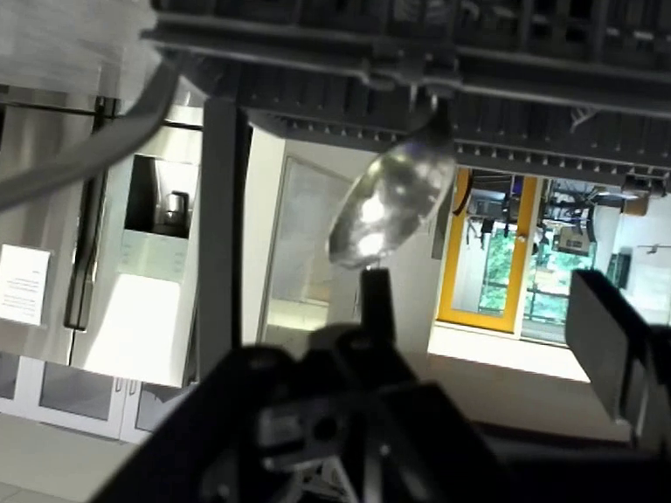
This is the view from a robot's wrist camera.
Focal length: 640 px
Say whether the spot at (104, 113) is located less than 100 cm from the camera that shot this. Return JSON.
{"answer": false}
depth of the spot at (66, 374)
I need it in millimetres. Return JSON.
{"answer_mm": 3197}
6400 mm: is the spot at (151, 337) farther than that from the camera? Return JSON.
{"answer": false}
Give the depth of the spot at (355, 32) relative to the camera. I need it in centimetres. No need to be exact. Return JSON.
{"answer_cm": 13}
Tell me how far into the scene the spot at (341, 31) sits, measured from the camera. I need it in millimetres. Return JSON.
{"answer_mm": 132}
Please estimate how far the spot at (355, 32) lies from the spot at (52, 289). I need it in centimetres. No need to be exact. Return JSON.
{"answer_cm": 283}
